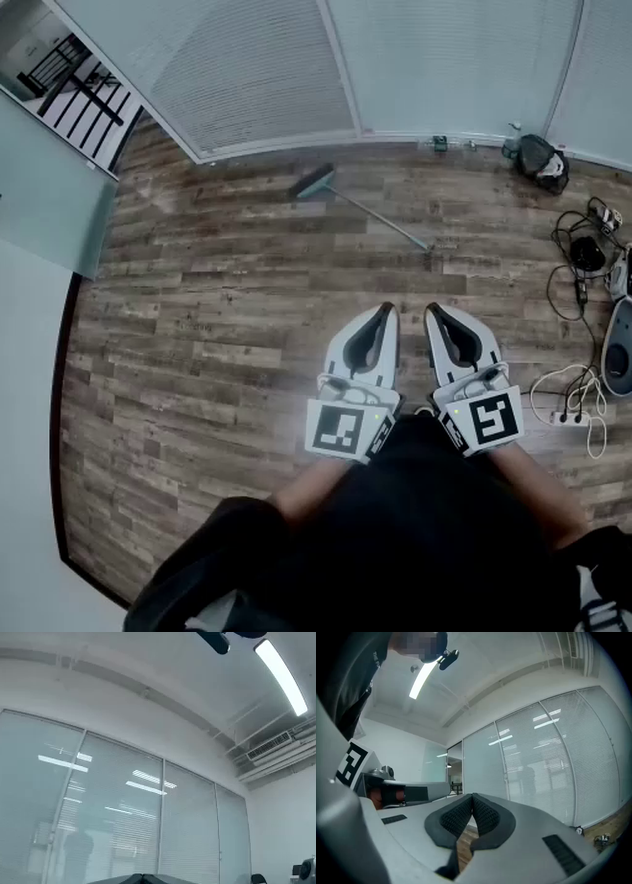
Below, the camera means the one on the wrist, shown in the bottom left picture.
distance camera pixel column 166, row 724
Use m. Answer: 2.530
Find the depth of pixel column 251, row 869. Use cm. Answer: 199.2
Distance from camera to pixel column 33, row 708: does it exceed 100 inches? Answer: nope
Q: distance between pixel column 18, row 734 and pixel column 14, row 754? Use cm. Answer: 25.7
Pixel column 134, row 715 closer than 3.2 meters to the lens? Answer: yep
